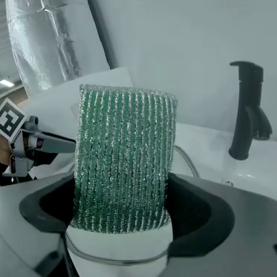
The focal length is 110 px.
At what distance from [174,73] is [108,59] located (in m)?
0.36

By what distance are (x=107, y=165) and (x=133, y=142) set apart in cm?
2.4

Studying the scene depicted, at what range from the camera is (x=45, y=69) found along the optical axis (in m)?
0.27

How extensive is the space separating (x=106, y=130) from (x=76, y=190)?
49 mm

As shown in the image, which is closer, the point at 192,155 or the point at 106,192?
the point at 106,192

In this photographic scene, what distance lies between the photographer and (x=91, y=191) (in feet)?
0.24

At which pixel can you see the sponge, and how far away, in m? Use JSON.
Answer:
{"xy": [124, 159], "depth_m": 0.080}

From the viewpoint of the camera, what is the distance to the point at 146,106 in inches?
3.28

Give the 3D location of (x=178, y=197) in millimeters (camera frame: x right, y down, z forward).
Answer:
(29, 42, 76)

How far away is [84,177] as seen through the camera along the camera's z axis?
7.3 centimetres

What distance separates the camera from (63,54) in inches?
11.47

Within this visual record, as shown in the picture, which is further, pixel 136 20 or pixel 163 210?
pixel 136 20

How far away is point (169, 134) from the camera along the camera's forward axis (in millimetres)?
87

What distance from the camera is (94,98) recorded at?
0.244 ft

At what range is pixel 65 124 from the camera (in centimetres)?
31.9

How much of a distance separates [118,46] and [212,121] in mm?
472

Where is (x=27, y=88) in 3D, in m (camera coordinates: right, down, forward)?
(-0.387, -0.161, 0.254)
